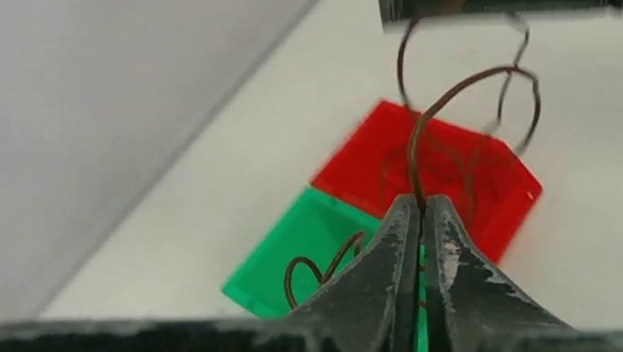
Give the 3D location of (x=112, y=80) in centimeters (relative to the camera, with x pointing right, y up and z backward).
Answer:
(-20.8, 10.3, -70.5)

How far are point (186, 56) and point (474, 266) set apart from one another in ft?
2.349

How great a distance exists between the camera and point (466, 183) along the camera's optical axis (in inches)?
23.99

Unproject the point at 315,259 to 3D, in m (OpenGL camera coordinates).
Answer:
(0.007, -0.079, -0.611)

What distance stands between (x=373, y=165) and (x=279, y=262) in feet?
0.457

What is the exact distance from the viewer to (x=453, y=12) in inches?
8.45

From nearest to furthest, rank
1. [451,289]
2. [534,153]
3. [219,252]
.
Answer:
[451,289], [534,153], [219,252]

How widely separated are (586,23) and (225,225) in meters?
0.486

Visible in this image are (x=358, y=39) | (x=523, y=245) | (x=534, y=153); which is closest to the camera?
(x=523, y=245)

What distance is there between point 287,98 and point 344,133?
106 mm

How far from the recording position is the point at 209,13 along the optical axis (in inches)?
30.72

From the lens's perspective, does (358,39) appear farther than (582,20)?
Yes

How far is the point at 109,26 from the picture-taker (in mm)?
682

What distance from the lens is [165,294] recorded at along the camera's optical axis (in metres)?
0.664

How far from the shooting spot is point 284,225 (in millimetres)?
571

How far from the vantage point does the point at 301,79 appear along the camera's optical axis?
2.614ft

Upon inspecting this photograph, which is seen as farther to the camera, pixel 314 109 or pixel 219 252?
pixel 314 109

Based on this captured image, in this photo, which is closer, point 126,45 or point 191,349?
point 191,349

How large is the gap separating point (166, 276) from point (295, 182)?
160 mm

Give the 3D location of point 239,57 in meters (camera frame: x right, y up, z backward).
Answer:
(-0.092, 0.158, -0.845)

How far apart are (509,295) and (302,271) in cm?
53.0

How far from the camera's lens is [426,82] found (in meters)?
0.728

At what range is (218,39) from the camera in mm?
805
